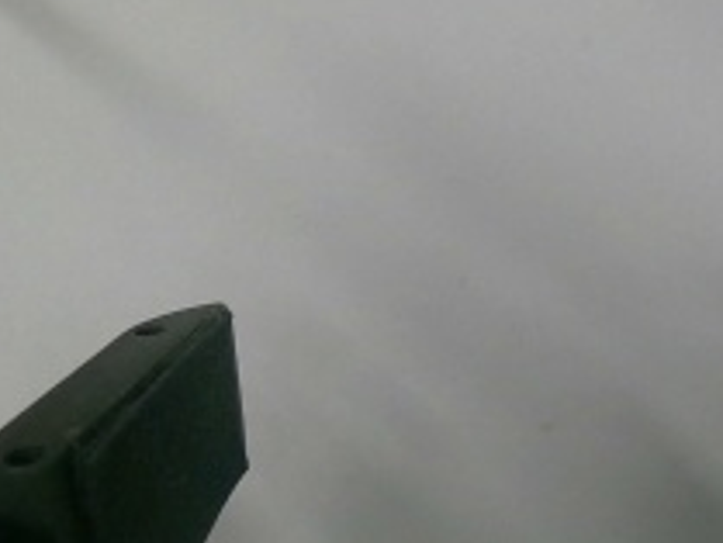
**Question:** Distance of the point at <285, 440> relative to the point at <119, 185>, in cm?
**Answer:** Approximately 5.9 centimeters.

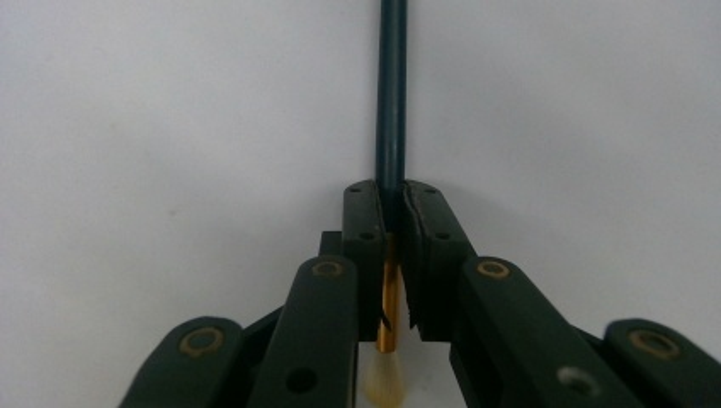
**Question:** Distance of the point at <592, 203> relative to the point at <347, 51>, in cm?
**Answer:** Approximately 8.2 centimeters.

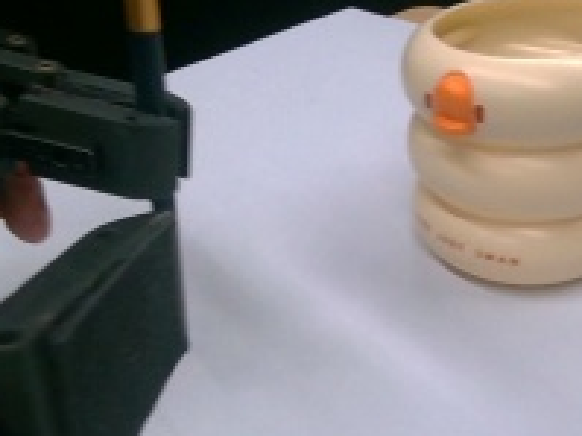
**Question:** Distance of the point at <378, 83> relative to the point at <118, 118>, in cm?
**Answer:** Approximately 31.4 centimeters.

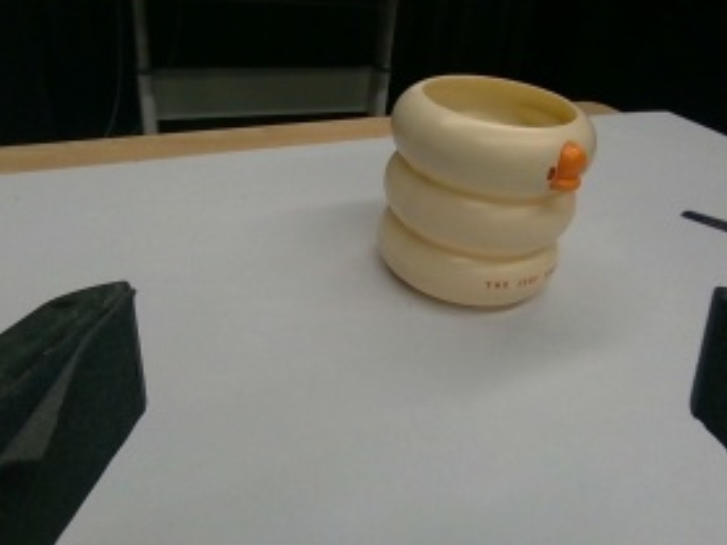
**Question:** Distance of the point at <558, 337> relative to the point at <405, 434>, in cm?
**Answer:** Approximately 10.9 centimeters.

